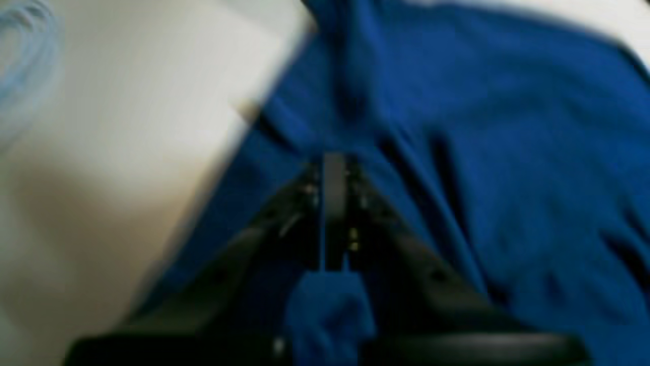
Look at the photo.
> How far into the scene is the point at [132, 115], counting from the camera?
7.5 inches
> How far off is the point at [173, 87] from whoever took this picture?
7.8 inches
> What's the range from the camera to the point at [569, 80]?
8.5 inches
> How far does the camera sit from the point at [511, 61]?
8.7 inches
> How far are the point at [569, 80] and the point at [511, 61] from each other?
1.8 inches
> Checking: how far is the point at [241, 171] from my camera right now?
7.1 inches
